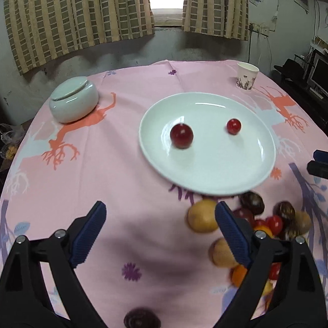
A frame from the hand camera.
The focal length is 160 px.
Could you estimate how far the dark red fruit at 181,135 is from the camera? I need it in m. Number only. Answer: 0.247
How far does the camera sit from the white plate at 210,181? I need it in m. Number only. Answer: 0.230
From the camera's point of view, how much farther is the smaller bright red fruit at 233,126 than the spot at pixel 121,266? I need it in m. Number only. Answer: 0.107
